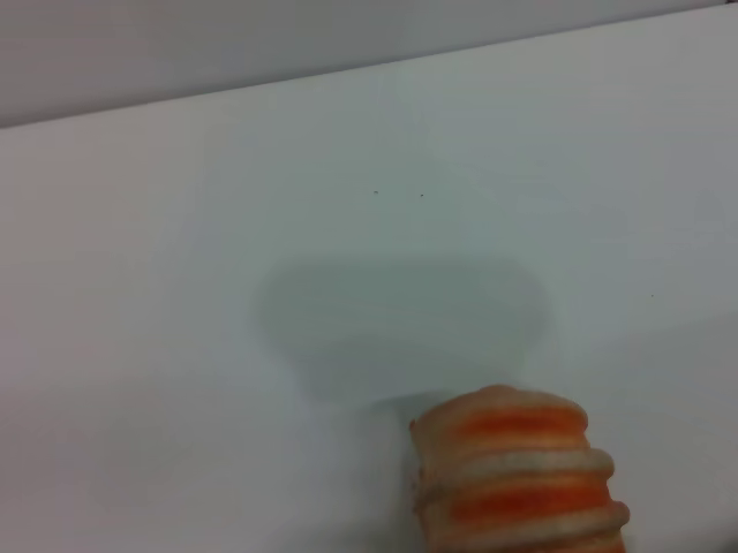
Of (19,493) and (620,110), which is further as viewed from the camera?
(620,110)

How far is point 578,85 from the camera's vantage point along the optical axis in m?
0.31

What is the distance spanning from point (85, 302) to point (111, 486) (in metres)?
0.07

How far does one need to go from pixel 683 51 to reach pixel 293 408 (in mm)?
234

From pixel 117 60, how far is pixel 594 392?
22.3 cm

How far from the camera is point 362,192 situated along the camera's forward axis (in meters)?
0.29

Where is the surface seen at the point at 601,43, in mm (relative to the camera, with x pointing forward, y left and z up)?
(319, -108, 107)

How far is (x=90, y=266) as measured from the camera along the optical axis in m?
0.27

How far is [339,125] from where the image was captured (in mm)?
301

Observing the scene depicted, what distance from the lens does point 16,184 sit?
0.952ft

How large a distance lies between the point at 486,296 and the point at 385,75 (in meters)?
0.11

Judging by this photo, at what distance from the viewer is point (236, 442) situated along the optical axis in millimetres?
243

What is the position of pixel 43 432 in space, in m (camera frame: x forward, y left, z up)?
(0.246, 0.110, -0.053)

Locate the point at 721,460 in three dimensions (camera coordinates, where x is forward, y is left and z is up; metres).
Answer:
(0.239, -0.121, -0.061)

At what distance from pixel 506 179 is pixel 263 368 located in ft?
0.41

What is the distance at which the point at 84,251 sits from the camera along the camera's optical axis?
277mm

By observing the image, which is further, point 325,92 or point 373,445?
point 325,92

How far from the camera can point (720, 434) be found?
0.797 feet

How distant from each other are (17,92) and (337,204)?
0.14 meters

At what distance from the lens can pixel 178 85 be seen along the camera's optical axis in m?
0.30
